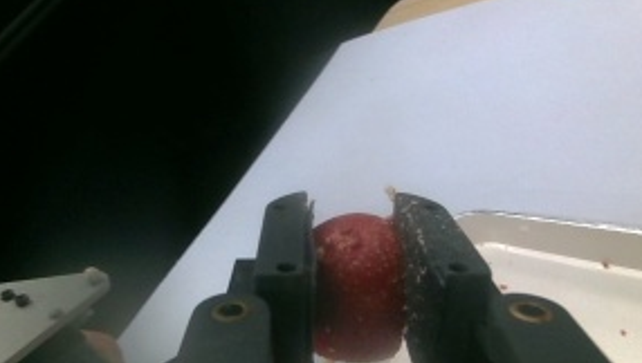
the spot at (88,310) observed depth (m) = 0.171
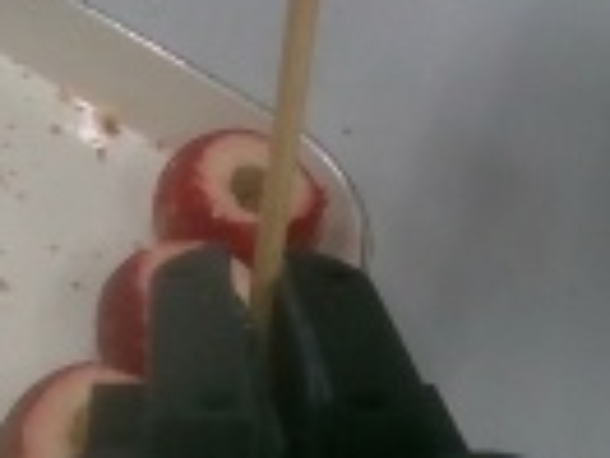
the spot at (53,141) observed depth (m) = 0.198
